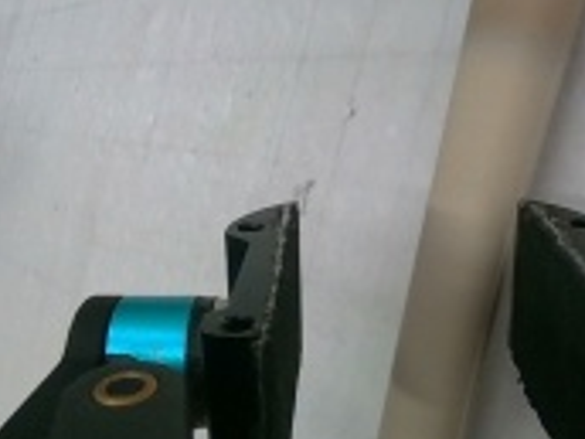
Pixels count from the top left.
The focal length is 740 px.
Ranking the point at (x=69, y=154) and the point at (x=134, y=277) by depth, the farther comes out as the point at (x=69, y=154).
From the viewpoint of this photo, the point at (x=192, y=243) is 0.183 meters away.
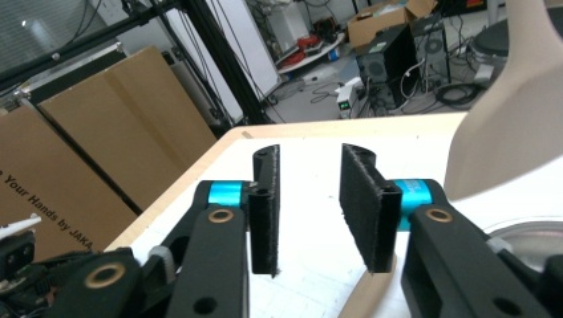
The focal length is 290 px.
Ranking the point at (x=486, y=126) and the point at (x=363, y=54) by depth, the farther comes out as the point at (x=363, y=54).
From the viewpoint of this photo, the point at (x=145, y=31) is 2.015 meters away.
